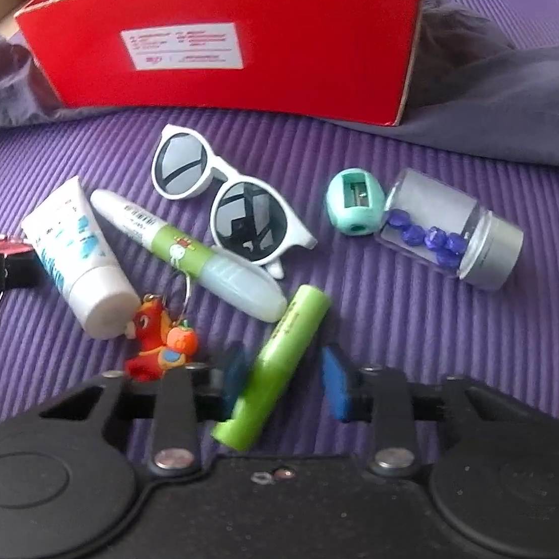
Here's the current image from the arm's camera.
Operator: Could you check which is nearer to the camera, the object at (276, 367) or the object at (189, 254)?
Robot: The object at (276, 367)
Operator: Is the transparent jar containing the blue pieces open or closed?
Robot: The jar is closed with its lid.
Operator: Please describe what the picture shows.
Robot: A black gripper is positioned over a ridged purple mat holding several small items, including sunglasses, a white tube, a pencil sharpener, a bird-shaped keyring and a clear jar, with a red box behind them.
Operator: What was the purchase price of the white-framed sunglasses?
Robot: The price of the sunglasses cannot be determined from the photograph.
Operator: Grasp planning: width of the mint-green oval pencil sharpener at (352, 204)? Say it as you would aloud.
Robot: Thirty-two millimetres
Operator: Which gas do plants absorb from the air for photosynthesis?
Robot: Carbon dioxide
